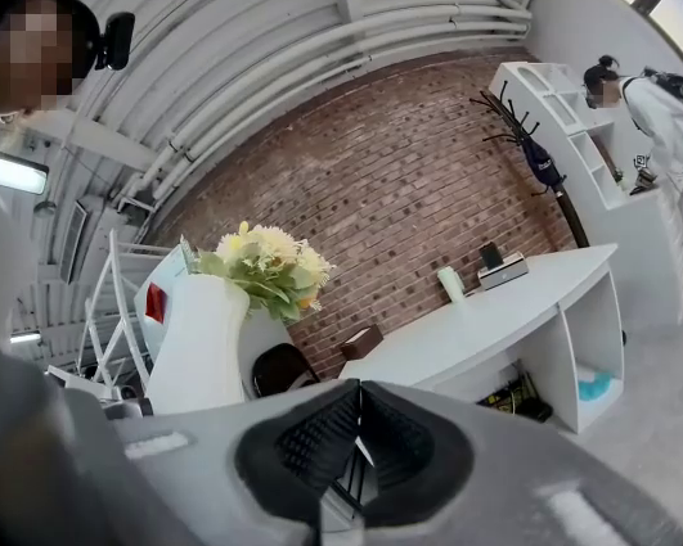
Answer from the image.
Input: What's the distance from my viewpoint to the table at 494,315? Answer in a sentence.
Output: The depth of the table at 494,315 is 579 mm.
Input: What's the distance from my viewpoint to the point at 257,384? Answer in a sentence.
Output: The depth of the point at 257,384 is 677 mm.
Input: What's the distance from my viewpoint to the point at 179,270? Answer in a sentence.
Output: The depth of the point at 179,270 is 678 mm.
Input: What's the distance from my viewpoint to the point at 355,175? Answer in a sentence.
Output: The depth of the point at 355,175 is 1198 mm.
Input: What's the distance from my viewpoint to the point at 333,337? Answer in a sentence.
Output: The depth of the point at 333,337 is 1186 mm.
